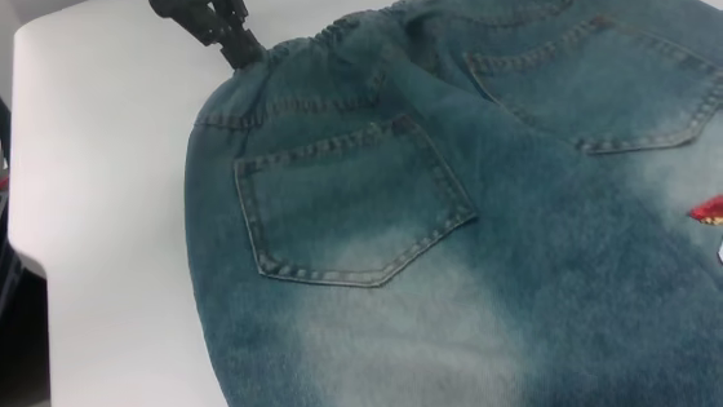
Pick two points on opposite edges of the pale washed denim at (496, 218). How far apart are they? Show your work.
Actual size ≈ 26.9 cm
Edges: (187, 218), (690, 218)
Apparent size = 690 - 187 = 503 px
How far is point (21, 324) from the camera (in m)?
0.734
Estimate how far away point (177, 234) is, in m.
0.462
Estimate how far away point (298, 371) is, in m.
0.355
